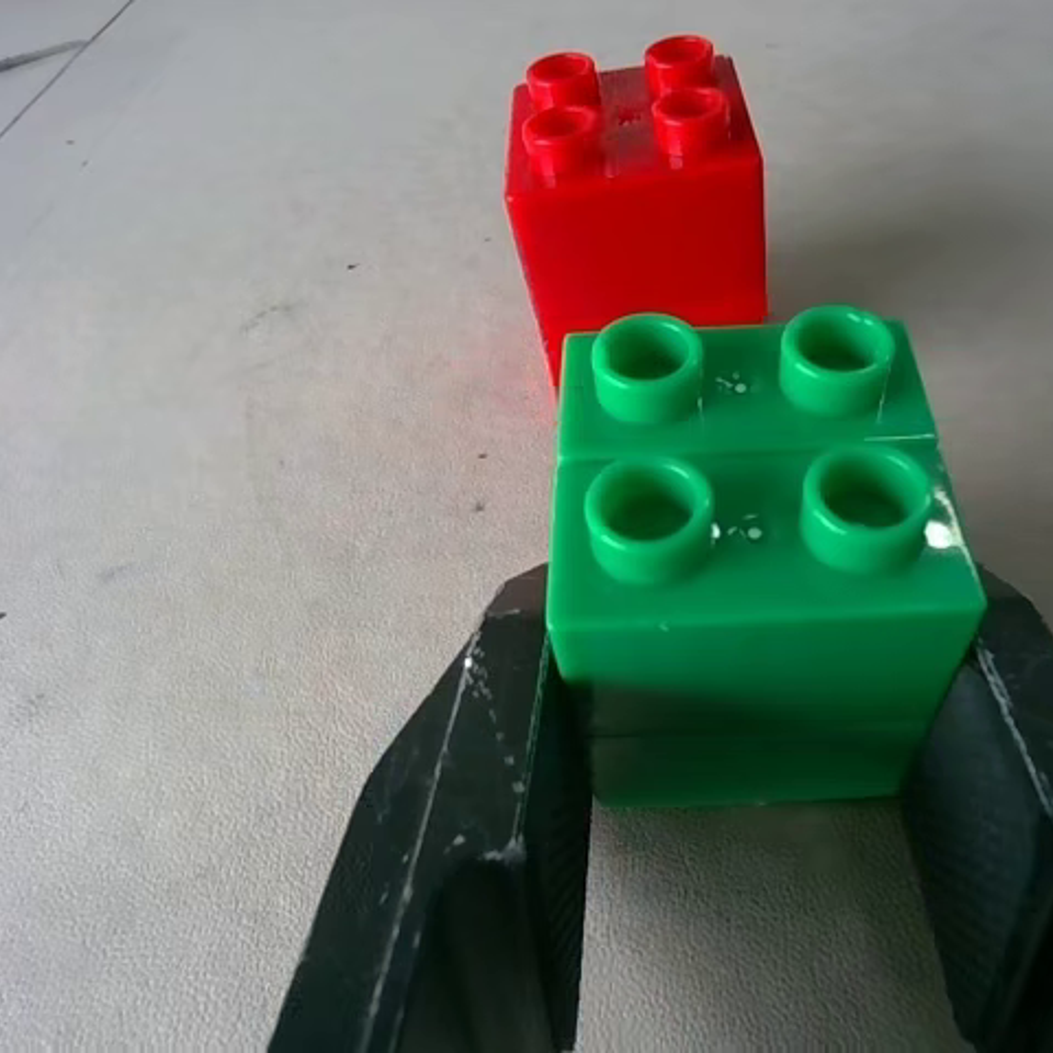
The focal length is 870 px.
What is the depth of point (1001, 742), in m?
0.067
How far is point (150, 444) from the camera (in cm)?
13.2
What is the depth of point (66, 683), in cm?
10.6
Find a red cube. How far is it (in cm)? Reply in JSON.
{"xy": [637, 202], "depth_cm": 10.0}
